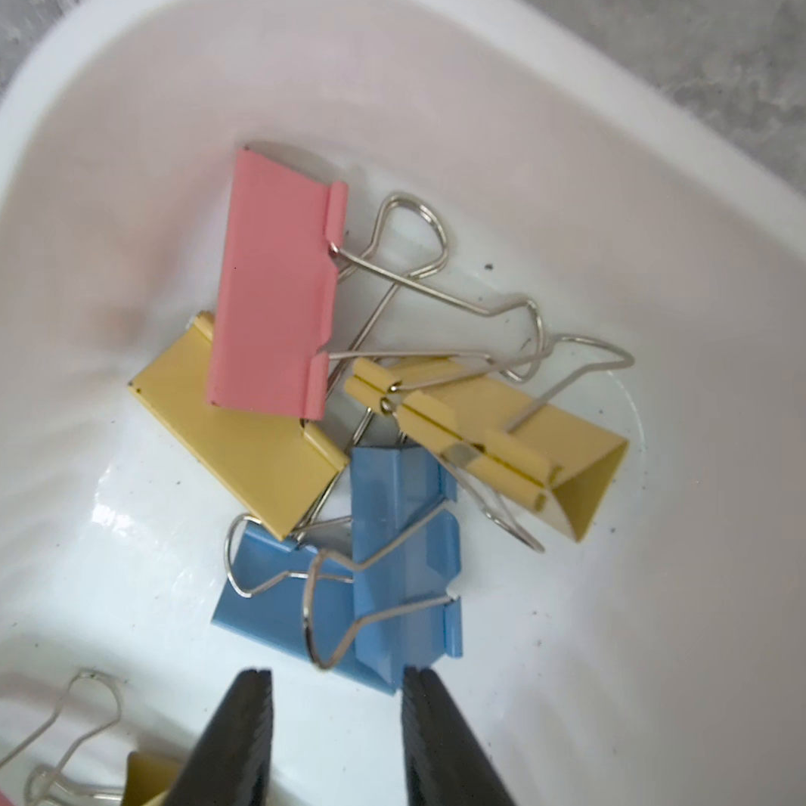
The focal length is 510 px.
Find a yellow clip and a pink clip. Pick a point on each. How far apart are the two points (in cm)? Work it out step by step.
Yellow clip: at (272, 457), depth ≈ 11.9 cm
Pink clip: at (287, 212), depth ≈ 10.5 cm
Gap in the image plane ≈ 4.9 cm
Depth gap = 11.9 - 10.5 = 1.4 cm
Straight-line distance = √(gap in the image plane² + depth gap²) = √(4.9² + 1.4²) = 5.1 cm
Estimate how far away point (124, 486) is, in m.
0.139
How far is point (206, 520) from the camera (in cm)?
14.1
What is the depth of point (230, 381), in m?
0.107
